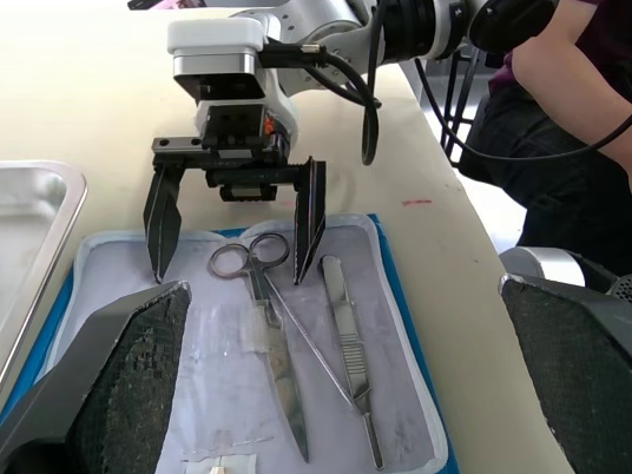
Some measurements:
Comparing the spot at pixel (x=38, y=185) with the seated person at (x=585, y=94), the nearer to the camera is the spot at pixel (x=38, y=185).
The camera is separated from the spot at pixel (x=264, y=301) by 22.9 centimetres.
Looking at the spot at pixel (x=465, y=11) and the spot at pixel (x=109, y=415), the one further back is the spot at pixel (x=465, y=11).
